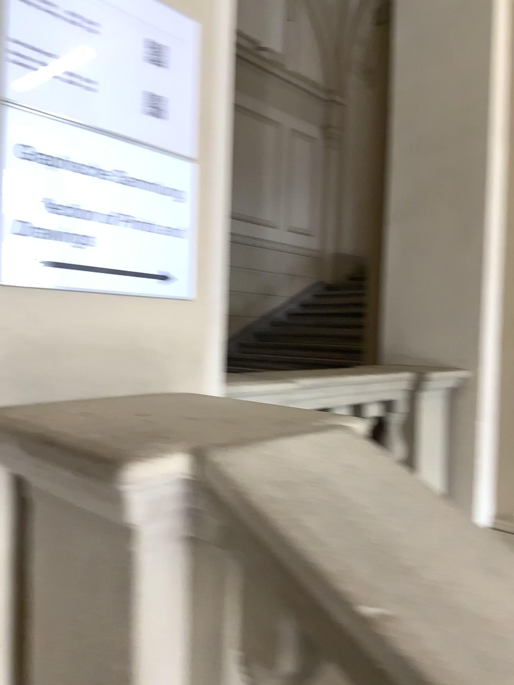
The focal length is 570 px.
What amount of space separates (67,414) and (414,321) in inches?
95.3

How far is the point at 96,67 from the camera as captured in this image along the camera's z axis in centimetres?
103

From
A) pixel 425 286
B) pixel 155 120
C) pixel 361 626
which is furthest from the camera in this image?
pixel 425 286

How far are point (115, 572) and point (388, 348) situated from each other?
242cm

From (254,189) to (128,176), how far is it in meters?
0.31

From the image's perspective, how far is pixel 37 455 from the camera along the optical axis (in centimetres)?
66

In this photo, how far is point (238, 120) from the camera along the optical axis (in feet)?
4.09

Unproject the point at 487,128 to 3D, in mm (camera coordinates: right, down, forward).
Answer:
(1153, -1030, 2846)

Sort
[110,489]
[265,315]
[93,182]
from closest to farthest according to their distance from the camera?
[110,489] < [93,182] < [265,315]

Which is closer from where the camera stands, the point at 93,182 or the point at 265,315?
the point at 93,182

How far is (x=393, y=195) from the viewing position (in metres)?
2.99

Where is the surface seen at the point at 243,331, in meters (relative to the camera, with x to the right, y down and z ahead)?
(-0.03, -0.01, 1.32)

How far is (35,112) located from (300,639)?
930mm

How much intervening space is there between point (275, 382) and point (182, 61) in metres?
0.87

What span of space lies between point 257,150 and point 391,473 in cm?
86

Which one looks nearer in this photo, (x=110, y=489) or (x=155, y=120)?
(x=110, y=489)

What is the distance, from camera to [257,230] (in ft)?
4.27

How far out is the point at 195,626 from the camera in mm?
689

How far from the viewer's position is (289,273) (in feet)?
4.78

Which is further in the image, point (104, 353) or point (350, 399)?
point (350, 399)

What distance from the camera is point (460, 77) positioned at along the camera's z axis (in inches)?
115

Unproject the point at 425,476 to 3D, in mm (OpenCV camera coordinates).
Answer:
(814, 677, 2736)

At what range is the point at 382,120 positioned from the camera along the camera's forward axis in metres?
3.04
